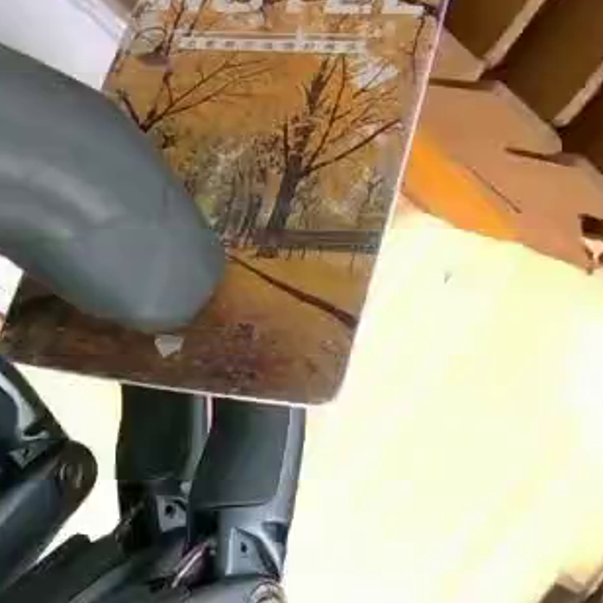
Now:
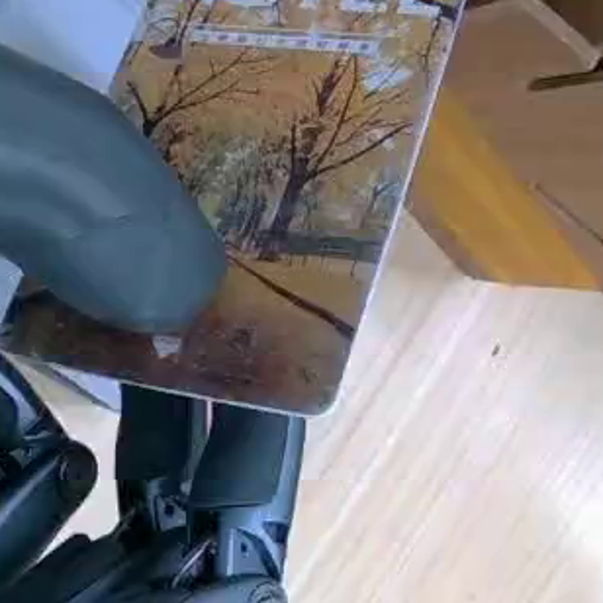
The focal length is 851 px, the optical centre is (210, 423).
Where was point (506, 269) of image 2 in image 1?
[450, 211]
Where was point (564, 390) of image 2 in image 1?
[521, 310]
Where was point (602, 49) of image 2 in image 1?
[486, 63]
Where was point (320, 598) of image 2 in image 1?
hidden
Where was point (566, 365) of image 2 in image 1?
[524, 286]
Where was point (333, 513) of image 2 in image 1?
hidden
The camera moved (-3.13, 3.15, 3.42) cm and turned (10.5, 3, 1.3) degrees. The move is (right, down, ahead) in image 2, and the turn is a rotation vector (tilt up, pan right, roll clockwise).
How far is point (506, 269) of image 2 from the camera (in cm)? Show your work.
Same point in image 1: (450, 211)
Lens distortion: small
Without the rotation = (450, 211) rotated by (-10.5, -3, -1.3) degrees = (394, 368)
Disparity in x = 394 - 506 = -112 px
Pixels from centre = 394 - 210 = 184 px
Depth = (focal length · move right - pixels from centre · move ahead) / disparity = (851 · (-3.13) - 184 · 3.42) / (-112) = (-2663.63 - 629.28) / (-112) = -3292.91 / (-112) = 29.4 cm
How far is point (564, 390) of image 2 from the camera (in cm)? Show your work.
Same point in image 1: (521, 310)
Lens distortion: small
Without the rotation = (521, 310) rotated by (-10.5, -3, -1.3) degrees = (468, 461)
Disparity in x = 468 - 564 = -96 px
Pixels from centre = 468 - 210 = 258 px
Depth = (focal length · move right - pixels from centre · move ahead) / disparity = (851 · (-3.13) - 258 · 3.42) / (-96) = (-2663.63 - 882.36) / (-96) = -3545.99 / (-96) = 36.9 cm
